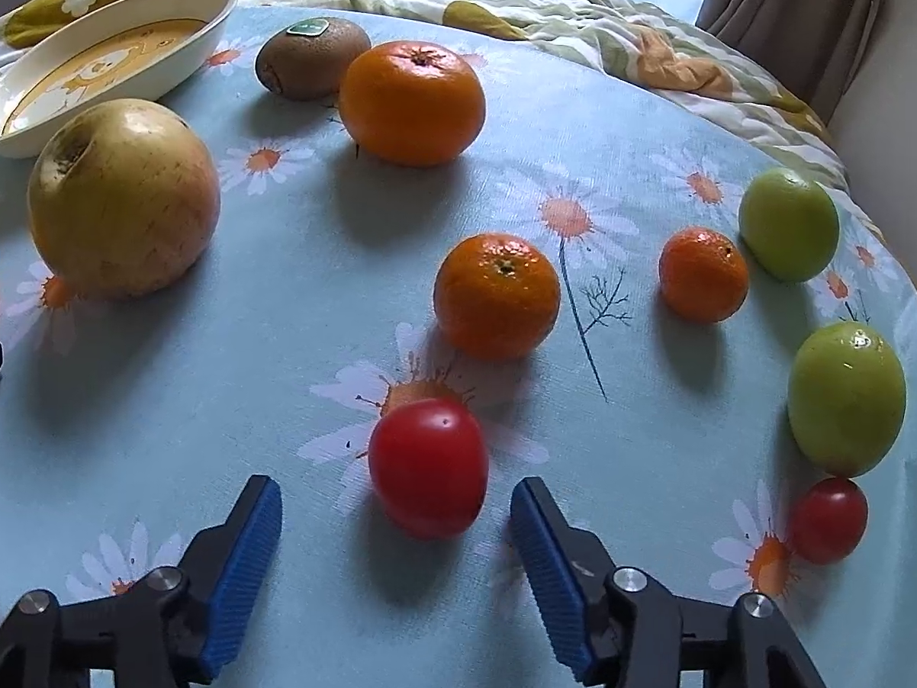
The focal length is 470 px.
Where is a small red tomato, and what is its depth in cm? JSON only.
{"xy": [427, 448], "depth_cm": 10.7}
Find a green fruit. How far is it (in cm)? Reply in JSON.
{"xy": [779, 221], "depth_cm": 14.3}
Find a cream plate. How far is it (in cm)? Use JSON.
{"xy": [139, 46], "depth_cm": 24.2}
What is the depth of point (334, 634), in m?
0.108
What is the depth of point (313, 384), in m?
0.139
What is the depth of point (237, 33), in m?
0.251
